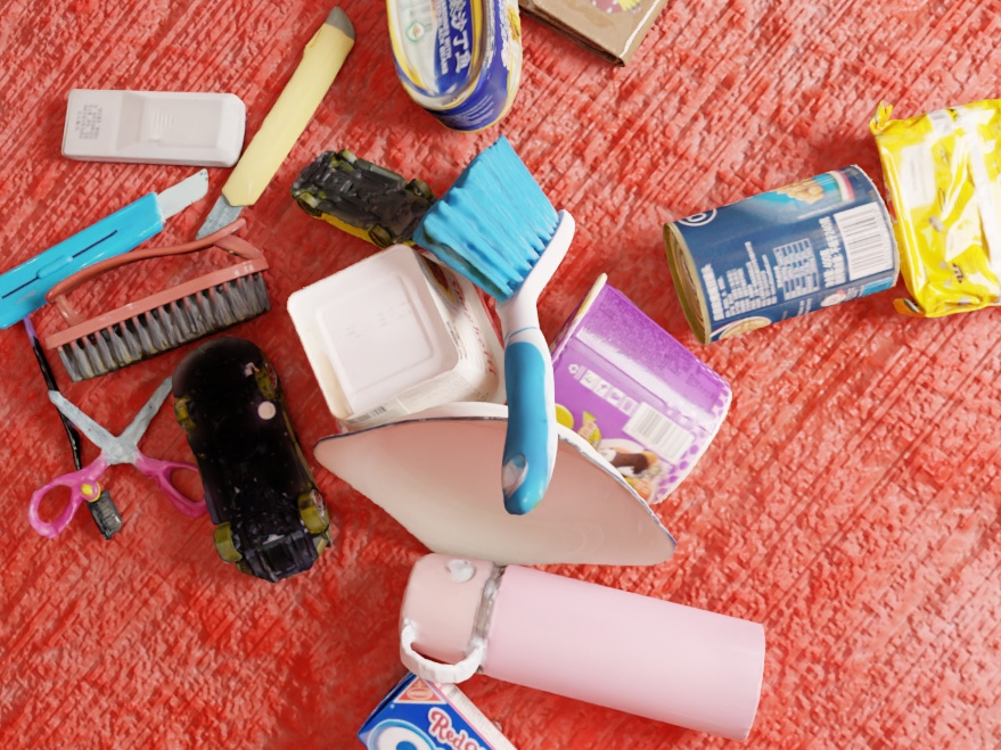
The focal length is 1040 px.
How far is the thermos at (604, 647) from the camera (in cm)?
58.8
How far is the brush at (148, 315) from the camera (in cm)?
67.3
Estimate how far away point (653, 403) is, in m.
0.545
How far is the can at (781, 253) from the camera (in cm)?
59.9
